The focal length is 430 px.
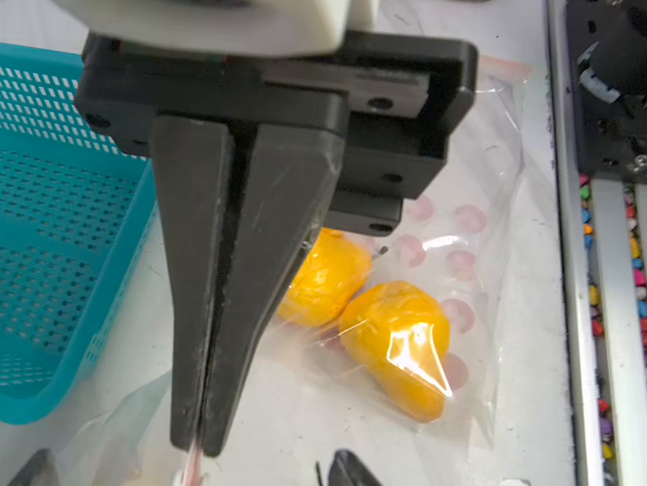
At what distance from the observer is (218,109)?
0.10m

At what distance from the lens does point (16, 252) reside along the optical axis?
35.7cm

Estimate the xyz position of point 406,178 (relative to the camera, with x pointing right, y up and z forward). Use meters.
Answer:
(0.022, 0.018, 0.137)

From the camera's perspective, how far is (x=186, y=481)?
10.6cm

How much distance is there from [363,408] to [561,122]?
0.31 m

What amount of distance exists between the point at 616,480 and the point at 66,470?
38.4 centimetres

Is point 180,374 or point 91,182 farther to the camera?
point 91,182

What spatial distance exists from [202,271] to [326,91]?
0.05 meters

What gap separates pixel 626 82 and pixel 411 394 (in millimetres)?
317

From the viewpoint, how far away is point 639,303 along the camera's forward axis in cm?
40.3

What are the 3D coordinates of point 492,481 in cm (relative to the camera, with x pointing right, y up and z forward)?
(10.6, -14.9, 33.5)

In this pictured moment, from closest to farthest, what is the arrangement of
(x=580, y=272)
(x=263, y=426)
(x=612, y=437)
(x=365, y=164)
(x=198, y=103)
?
(x=198, y=103), (x=365, y=164), (x=263, y=426), (x=612, y=437), (x=580, y=272)

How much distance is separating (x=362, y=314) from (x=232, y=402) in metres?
0.21

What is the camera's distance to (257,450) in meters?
0.32

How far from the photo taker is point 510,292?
391 mm

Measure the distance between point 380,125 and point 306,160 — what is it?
0.110 ft

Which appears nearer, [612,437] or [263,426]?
[263,426]

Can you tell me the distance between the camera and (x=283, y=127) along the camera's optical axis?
102 millimetres

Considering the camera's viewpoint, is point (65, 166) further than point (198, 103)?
Yes

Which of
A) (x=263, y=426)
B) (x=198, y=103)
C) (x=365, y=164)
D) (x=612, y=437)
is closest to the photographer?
(x=198, y=103)

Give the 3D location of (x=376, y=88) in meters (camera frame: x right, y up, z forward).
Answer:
(0.012, 0.036, 0.113)

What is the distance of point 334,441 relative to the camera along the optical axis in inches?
13.09

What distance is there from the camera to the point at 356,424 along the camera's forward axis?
13.33 inches
